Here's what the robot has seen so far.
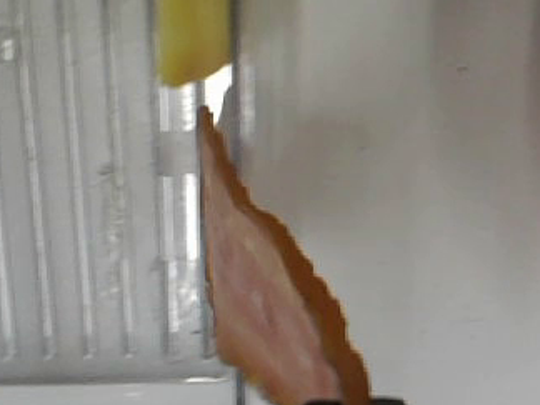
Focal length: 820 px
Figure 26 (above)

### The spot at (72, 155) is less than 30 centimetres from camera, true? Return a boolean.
true

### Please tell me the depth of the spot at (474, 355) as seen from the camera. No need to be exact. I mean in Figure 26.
That's 23 centimetres.

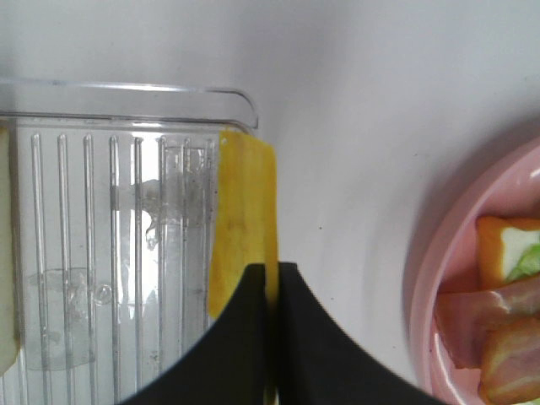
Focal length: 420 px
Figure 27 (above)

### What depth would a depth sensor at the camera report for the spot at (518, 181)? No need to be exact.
Maybe 22 centimetres.

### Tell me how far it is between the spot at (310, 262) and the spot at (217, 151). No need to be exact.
I get 8 centimetres.

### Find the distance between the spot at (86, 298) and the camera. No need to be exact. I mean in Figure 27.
Close to 21 centimetres.

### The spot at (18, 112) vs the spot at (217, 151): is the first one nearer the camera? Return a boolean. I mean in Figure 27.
true

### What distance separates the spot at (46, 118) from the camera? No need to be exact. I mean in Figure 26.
Estimated at 22 centimetres.

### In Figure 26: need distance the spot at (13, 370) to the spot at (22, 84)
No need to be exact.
It's about 8 centimetres.

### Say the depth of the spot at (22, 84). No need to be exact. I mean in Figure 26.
The depth is 22 centimetres.

